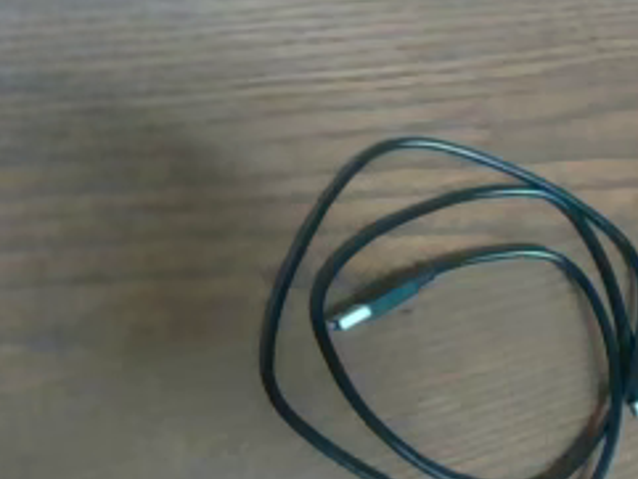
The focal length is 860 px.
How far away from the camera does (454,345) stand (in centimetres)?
32.5

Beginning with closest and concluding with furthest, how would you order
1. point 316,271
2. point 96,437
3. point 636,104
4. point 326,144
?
point 96,437 < point 316,271 < point 326,144 < point 636,104

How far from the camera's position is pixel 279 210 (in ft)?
1.115

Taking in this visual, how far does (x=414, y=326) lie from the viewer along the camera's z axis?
326 millimetres

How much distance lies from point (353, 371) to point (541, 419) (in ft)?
0.242

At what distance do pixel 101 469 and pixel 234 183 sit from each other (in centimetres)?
11.4

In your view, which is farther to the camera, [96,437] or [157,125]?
[157,125]

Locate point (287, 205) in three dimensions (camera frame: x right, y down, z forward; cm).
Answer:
(-1.0, -1.3, 34.1)

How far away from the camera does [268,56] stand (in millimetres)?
368

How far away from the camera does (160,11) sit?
37.0cm

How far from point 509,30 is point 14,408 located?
0.255 m

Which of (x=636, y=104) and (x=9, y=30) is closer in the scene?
(x=9, y=30)

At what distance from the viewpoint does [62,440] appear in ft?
0.969

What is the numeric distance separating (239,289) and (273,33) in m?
0.115

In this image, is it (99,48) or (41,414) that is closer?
(41,414)

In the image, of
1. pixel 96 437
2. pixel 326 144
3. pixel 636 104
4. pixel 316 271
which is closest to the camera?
pixel 96 437

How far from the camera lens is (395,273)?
0.334m

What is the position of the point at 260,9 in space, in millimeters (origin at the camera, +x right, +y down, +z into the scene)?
(-22, -95, 378)

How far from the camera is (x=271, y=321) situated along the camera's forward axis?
31.8 centimetres

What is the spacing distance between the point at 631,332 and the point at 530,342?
0.044 m

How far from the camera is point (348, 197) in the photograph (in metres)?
0.346

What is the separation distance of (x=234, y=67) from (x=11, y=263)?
113 mm

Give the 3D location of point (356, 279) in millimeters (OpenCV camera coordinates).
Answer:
(15, 15, 331)
